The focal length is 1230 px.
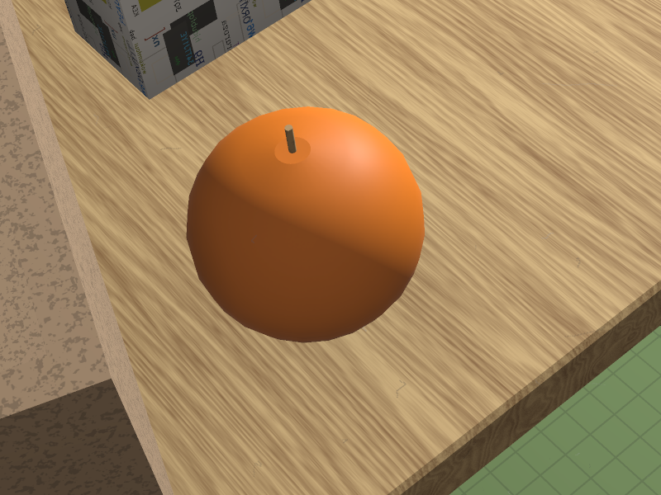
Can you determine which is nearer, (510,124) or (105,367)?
(105,367)

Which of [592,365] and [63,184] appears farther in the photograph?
[592,365]

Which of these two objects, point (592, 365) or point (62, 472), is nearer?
point (62, 472)

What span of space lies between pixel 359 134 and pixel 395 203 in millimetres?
26

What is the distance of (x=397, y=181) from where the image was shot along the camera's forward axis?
0.388 metres

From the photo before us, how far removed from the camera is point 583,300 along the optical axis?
0.425m

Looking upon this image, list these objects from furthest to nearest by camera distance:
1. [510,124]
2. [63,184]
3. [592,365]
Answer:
[510,124]
[592,365]
[63,184]

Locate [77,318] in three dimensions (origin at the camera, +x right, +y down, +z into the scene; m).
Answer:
(-0.060, 0.017, 0.291)

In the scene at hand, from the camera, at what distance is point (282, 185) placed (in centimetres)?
37.5

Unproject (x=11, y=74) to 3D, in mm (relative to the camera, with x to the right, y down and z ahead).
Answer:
(-90, -49, 346)

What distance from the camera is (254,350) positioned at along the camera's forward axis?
425 millimetres

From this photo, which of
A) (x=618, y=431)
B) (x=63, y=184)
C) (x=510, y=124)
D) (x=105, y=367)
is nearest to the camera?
(x=105, y=367)

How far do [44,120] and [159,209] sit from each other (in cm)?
6.1

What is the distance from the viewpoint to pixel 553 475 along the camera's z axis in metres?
1.155

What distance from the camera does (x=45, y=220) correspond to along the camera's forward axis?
0.311 m

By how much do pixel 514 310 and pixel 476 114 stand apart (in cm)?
9.5

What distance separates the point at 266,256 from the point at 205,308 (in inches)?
2.81

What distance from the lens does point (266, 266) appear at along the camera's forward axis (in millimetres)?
375

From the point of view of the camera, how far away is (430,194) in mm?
461

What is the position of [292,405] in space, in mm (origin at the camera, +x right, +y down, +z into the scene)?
(-13, 53, 410)

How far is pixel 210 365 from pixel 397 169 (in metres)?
0.096

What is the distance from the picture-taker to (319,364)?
0.419 meters

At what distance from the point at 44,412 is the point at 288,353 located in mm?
152
